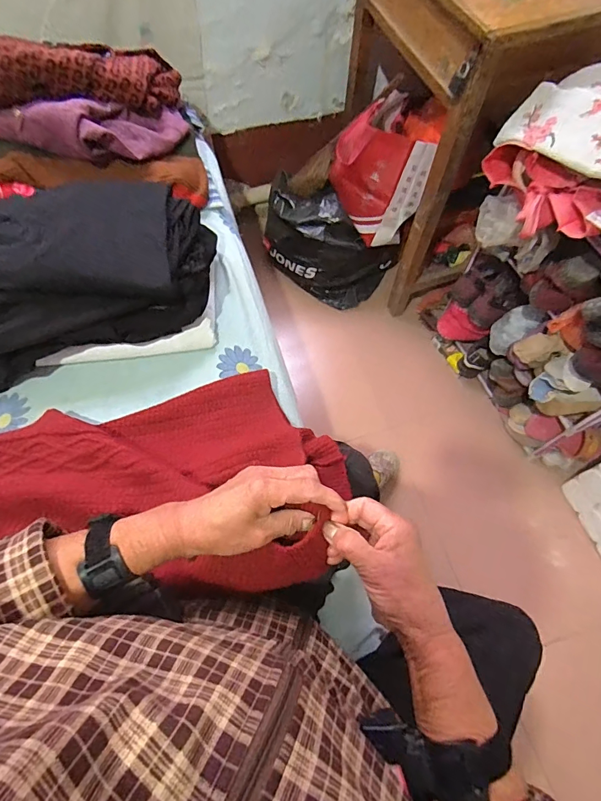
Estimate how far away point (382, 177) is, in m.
1.038
